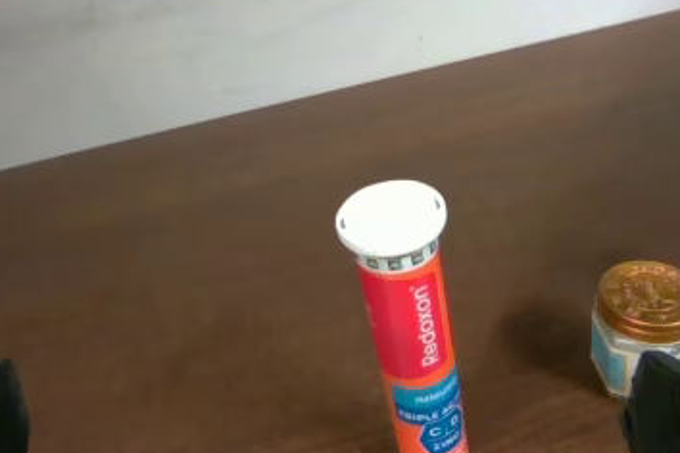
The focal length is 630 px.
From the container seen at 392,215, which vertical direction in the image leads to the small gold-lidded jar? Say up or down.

Down.

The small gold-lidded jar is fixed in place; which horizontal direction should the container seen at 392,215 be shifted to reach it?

Right.

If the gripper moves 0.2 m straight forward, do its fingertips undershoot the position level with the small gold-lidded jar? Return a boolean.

False

